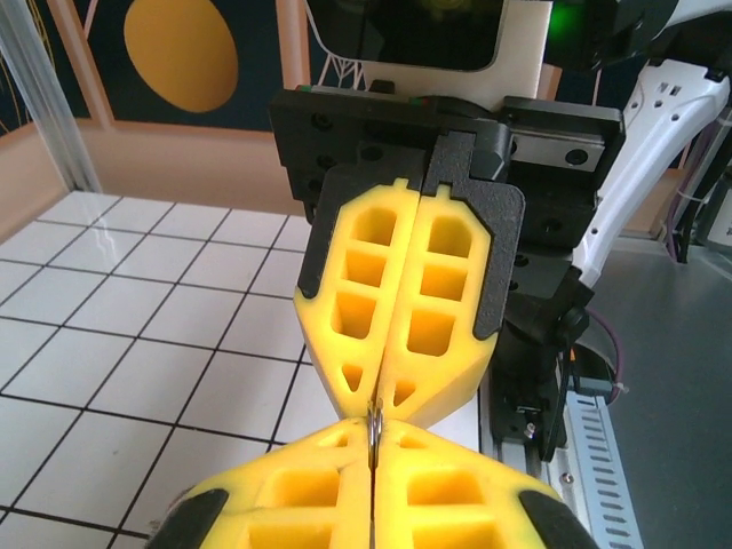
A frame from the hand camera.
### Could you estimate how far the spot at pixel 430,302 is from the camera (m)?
0.109m

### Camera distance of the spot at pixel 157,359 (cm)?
51.0cm

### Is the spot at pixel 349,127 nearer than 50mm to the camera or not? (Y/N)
N

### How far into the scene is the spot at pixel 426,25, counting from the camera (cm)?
10.6cm

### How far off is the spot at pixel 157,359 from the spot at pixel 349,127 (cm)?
46.3cm

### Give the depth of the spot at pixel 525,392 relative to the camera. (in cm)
46.7cm

